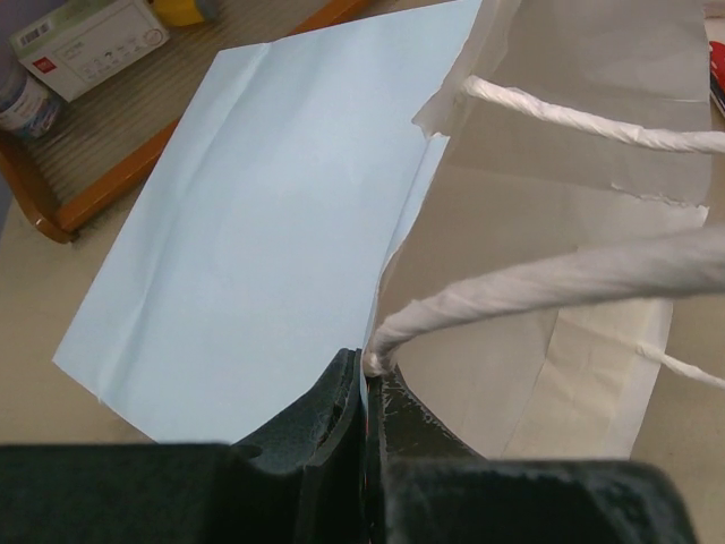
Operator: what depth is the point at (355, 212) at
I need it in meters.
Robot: 0.18m from the camera.
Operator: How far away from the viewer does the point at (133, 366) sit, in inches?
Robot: Around 9in.
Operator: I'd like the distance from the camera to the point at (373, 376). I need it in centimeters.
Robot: Estimated at 12cm.
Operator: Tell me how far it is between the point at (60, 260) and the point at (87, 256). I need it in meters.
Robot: Somewhere around 0.03m.
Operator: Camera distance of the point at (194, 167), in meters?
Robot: About 0.26m from the camera.
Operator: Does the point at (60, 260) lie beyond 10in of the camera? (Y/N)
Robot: Y
